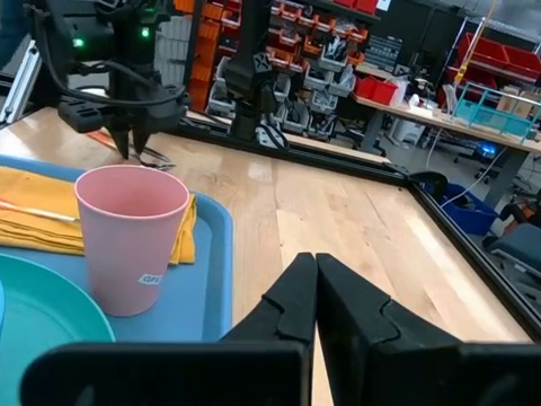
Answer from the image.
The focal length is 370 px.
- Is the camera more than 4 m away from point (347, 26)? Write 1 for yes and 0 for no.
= 0
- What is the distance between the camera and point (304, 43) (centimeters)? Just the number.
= 209.0
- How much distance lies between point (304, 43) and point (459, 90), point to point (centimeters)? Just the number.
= 124.1
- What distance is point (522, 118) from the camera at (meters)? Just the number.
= 2.465
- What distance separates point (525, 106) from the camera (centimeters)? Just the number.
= 250.8
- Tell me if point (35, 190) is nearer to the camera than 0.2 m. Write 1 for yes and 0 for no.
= 0
